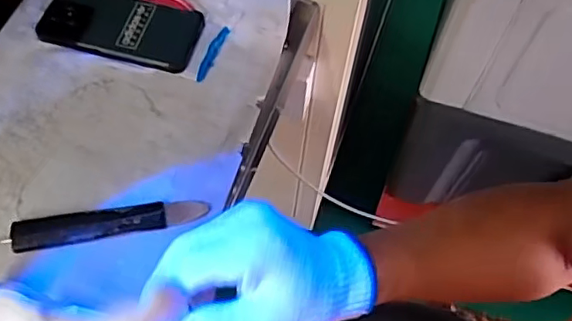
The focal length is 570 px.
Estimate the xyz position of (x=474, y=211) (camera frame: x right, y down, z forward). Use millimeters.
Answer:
(158, 43, 486)

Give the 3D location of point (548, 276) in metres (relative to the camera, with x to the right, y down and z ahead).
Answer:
(0.215, 0.095, 0.474)

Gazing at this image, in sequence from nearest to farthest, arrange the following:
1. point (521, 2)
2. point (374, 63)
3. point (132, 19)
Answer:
point (132, 19) → point (521, 2) → point (374, 63)

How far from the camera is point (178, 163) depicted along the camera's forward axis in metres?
0.538

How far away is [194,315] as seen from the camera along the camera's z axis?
353 mm

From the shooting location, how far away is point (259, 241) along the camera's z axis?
0.352m

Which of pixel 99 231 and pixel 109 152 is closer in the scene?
pixel 99 231

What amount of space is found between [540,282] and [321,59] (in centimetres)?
39.6

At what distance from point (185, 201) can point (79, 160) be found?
0.120m

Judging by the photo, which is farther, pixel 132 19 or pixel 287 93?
pixel 287 93

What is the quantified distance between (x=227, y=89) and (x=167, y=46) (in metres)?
0.076

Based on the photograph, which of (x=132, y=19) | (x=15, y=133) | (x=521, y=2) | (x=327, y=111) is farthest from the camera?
(x=327, y=111)

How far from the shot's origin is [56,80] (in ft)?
1.889

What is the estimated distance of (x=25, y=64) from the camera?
1.908 feet

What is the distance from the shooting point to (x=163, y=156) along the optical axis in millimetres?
544

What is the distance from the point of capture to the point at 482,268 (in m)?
0.466

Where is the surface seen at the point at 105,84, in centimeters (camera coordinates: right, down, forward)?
(-18.6, -7.8, 57.7)

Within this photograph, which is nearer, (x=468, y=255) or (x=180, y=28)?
(x=468, y=255)

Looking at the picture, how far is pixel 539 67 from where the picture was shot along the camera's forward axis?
772 millimetres

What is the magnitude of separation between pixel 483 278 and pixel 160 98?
0.344m

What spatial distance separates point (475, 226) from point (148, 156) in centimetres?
30.3

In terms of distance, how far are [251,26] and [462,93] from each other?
0.386 meters

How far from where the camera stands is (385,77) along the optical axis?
56.29 inches
